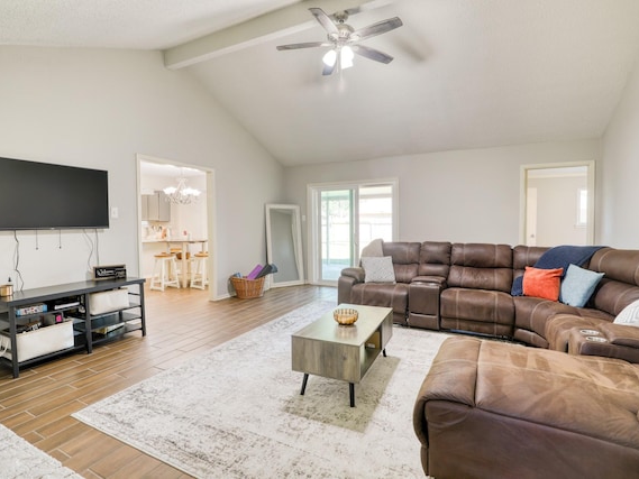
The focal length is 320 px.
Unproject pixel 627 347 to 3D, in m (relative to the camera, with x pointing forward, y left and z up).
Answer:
(1.76, -1.69, -0.59)

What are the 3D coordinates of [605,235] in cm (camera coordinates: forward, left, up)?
(434, -387, 6)

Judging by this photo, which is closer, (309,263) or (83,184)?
(83,184)

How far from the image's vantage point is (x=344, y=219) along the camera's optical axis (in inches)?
254

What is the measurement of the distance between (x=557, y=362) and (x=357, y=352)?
107 centimetres

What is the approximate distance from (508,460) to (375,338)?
4.84ft

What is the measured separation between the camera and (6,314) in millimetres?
2742

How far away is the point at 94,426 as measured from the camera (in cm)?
193

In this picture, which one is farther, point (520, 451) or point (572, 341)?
point (572, 341)

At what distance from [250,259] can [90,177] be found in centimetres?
293

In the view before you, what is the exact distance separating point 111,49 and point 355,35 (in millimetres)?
2812

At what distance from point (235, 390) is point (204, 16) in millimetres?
3412

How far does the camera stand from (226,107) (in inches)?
210

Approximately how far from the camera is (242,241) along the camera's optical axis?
569 cm

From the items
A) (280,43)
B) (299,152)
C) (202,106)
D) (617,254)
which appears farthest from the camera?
(299,152)

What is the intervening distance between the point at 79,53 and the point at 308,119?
3.02m

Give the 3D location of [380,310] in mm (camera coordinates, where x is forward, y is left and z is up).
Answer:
(2989, -562, -657)

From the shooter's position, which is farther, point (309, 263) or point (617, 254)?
point (309, 263)

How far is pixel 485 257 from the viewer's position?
397 centimetres

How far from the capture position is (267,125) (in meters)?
5.61

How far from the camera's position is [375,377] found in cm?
252

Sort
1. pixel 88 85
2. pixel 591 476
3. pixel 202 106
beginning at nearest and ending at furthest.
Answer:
pixel 591 476
pixel 88 85
pixel 202 106

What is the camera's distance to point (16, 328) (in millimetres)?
2694
